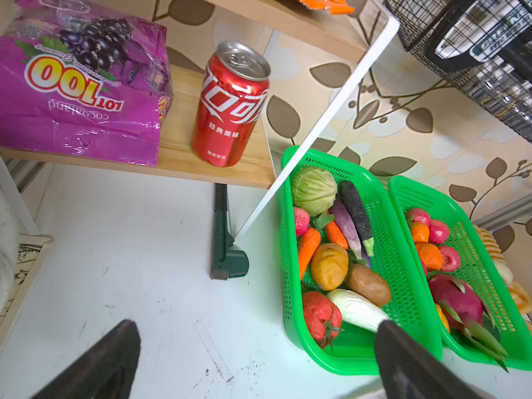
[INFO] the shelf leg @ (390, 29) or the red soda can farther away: the red soda can
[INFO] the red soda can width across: 6.1 cm
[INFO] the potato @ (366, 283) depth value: 43.4 cm
